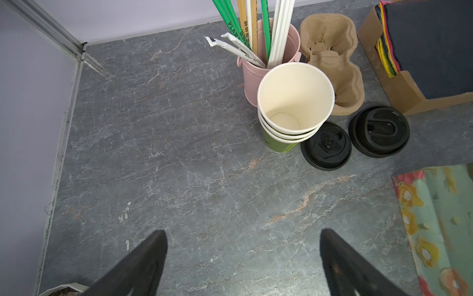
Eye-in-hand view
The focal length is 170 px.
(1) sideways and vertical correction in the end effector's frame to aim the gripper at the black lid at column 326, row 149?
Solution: 0.160 m right; 0.053 m down
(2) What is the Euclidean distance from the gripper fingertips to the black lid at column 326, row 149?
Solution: 0.264 m
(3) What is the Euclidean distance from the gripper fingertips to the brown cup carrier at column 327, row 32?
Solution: 0.428 m
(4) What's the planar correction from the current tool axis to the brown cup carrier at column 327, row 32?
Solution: 0.195 m right; 0.131 m up
